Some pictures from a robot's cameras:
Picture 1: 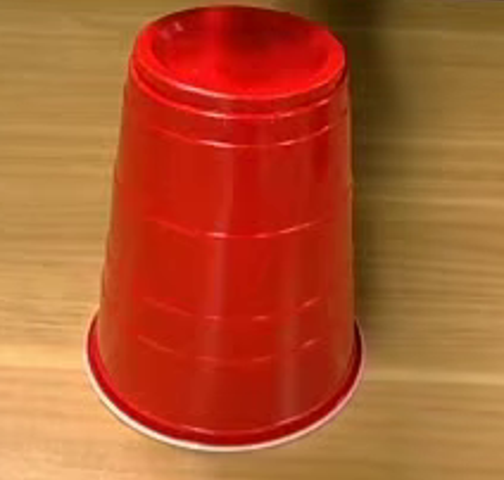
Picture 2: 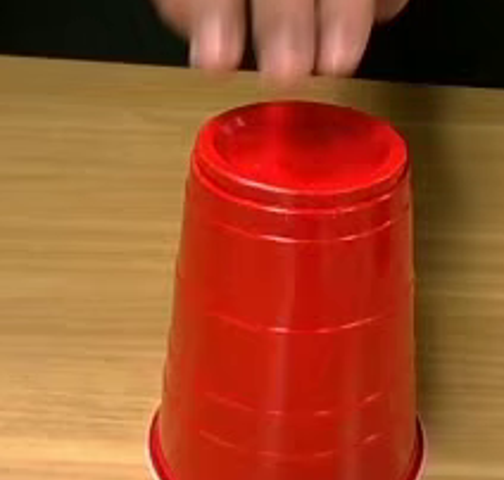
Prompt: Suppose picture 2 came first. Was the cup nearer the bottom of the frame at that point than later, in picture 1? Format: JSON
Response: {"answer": "yes"}

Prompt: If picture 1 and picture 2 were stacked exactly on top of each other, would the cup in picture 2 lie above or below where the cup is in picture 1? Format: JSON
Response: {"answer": "below"}

